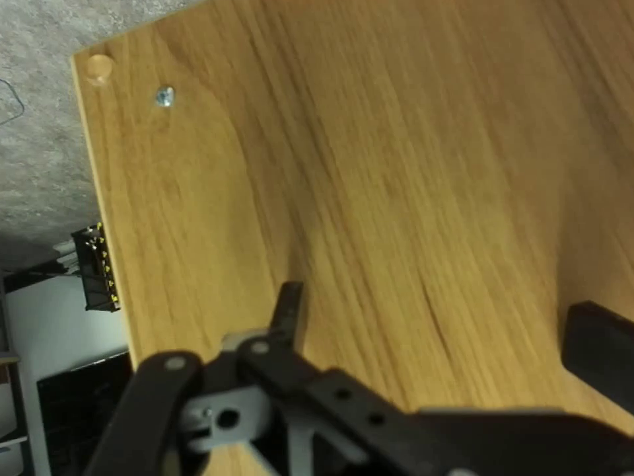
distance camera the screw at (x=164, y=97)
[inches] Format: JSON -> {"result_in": 7.4}
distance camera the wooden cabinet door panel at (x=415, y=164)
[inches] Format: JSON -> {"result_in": 6.3}
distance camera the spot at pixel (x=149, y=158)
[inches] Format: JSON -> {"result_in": 7.3}
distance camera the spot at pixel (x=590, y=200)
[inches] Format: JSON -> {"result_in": 5.8}
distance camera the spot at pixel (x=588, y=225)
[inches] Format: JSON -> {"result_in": 5.7}
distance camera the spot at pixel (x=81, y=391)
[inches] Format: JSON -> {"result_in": 108.0}
